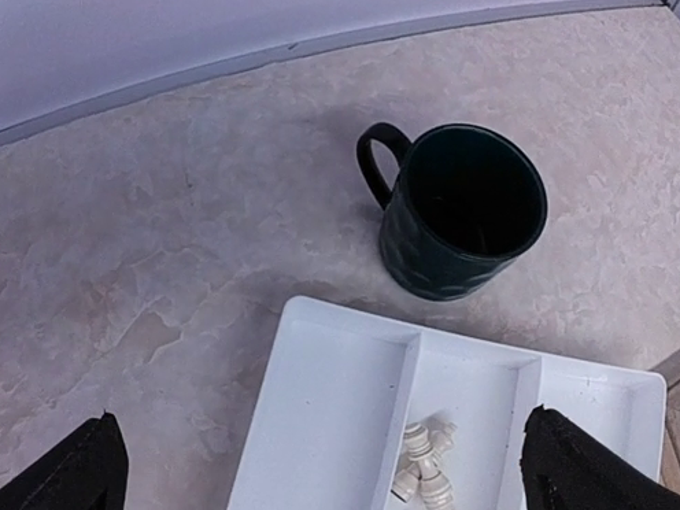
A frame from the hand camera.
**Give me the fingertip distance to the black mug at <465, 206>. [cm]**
25.7 centimeters

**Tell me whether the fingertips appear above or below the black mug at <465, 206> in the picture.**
below

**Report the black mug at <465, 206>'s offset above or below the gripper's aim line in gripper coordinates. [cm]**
down by 5.5 centimeters

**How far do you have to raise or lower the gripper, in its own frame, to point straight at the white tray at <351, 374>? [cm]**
down by 13.0 centimeters

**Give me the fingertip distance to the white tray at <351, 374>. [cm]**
19.8 centimeters

